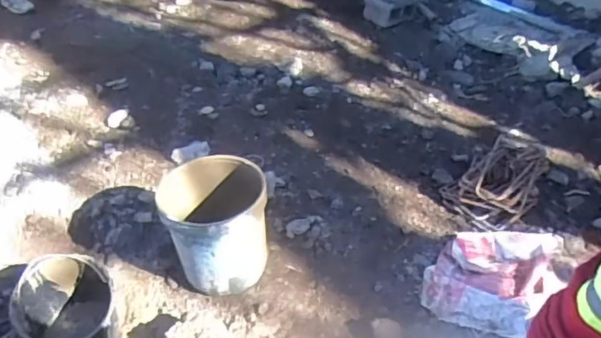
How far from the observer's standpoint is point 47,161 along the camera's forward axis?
7.365 ft

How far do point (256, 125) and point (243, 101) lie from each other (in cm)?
23.0

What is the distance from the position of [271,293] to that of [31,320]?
2.298ft

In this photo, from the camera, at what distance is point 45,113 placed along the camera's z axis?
249.0cm

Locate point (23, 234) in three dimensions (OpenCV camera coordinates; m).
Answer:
(-0.983, 0.233, 1.919)

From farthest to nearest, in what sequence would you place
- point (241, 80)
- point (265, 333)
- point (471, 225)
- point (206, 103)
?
1. point (241, 80)
2. point (206, 103)
3. point (471, 225)
4. point (265, 333)

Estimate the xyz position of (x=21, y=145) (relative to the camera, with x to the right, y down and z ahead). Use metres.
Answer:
(-1.173, -0.097, 2.272)

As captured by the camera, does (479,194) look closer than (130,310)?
No

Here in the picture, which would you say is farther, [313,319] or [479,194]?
[479,194]

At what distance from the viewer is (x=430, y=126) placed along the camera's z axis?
2812mm

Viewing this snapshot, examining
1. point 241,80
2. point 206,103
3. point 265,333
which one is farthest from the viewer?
point 241,80

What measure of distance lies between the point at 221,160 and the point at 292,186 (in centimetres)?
48.1

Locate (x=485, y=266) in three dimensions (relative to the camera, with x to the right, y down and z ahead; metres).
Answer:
(0.636, 0.335, 1.862)

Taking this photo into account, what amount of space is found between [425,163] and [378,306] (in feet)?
3.067

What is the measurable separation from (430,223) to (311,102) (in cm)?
103.8

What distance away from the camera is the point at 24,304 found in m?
1.515

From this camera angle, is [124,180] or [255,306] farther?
[124,180]

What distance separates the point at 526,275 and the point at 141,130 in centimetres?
166.9

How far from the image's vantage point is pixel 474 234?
201.7 cm

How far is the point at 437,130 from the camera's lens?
277.8 centimetres

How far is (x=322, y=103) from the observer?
282.5 cm

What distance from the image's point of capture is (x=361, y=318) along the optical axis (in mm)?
1677

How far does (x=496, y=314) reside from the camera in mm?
1667
